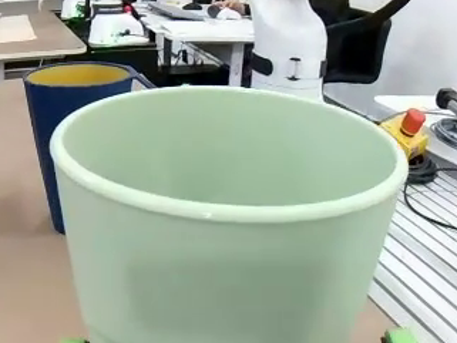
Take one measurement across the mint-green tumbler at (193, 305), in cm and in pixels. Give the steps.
True span ≈ 6.5 cm
Edges: (87, 324), (372, 274)
Span in pixels = sqrt((372 - 87)^2 + (324 - 274)^2) = 289 px
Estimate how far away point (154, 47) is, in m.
1.76
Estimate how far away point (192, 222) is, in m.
0.09
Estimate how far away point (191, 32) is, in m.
1.78
